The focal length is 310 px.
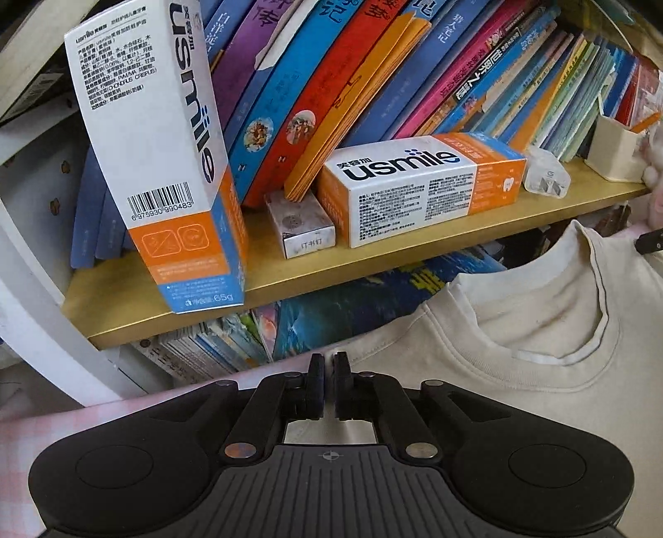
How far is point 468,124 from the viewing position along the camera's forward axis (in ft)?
0.69

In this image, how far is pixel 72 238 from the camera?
160 mm

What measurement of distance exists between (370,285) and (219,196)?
17.0 cm

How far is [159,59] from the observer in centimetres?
6.6

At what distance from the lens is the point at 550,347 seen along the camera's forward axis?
15.8 centimetres

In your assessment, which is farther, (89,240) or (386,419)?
(89,240)

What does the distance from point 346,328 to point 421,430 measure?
170 millimetres

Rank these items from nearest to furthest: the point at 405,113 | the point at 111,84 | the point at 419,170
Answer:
the point at 111,84 → the point at 419,170 → the point at 405,113

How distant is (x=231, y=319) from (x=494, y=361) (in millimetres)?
179

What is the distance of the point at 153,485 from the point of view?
43mm

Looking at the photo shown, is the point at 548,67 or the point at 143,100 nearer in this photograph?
the point at 143,100

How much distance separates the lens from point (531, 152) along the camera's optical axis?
8.53 inches

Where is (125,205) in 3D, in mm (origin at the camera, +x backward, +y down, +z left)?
(-98, -32, 81)

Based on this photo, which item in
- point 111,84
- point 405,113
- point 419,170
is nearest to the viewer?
point 111,84

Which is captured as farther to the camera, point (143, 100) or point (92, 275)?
point (92, 275)

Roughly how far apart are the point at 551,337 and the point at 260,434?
186 millimetres

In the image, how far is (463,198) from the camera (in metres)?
0.18

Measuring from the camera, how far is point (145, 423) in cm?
6.2

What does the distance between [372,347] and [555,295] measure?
0.462 feet

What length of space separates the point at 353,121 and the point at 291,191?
0.06m

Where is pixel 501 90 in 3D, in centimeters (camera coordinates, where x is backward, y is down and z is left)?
(-19.6, -16.7, -14.4)

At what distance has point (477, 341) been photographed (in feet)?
0.53

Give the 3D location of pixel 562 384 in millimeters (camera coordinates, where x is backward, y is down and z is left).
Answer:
(-141, 59, -137)
